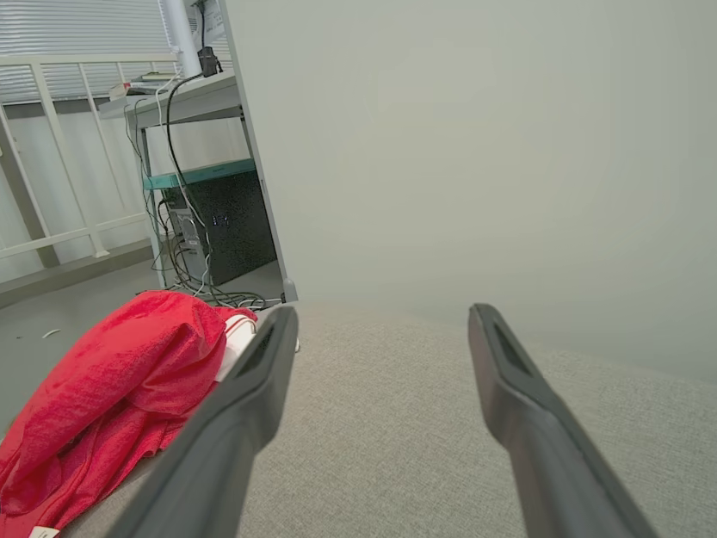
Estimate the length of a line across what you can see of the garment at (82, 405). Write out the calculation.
Real size ≈ 9.7 cm
Edges: (48, 376), (143, 457)
Apparent size = √((143 - 48)² + (457 - 376)²) = 125 px
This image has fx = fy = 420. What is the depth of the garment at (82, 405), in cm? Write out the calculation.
Depth = focal length × real size / apparent size = 420 × 9.7 / 125 = 32.6 cm
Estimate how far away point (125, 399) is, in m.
0.347
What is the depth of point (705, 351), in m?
0.556
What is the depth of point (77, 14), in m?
1.975
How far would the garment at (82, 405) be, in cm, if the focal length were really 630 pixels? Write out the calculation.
Depth = focal length × real size / apparent size = 630 × 9.7 / 125 = 48.9 cm
